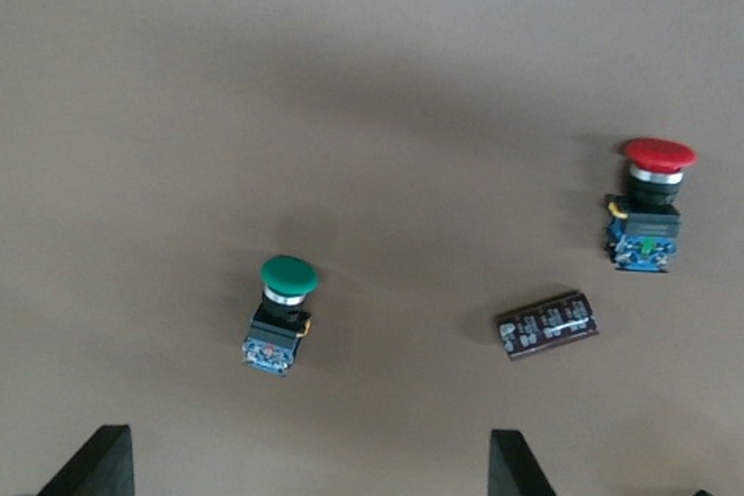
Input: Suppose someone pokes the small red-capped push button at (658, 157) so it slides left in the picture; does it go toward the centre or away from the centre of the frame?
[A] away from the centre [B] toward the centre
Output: B
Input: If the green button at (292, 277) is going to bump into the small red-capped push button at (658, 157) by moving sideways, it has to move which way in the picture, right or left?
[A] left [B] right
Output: B
